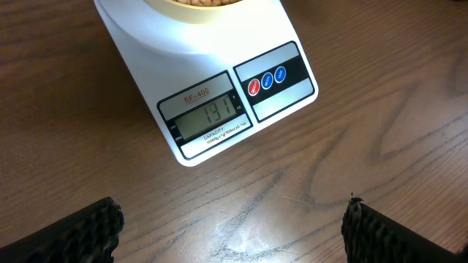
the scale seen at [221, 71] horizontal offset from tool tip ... Left: 1.2 centimeters.
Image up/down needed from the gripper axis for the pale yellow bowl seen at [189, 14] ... Up.
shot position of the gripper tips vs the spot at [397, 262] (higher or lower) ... Higher.
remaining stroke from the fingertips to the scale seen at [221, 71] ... 13.8 centimeters.
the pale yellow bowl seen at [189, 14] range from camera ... 15.3 centimeters.
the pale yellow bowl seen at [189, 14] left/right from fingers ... Left: 3.0 centimeters.
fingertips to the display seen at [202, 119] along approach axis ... 11.7 centimeters.
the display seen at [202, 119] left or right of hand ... Left.
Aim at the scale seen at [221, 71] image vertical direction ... Up.
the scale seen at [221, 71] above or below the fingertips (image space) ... Above.
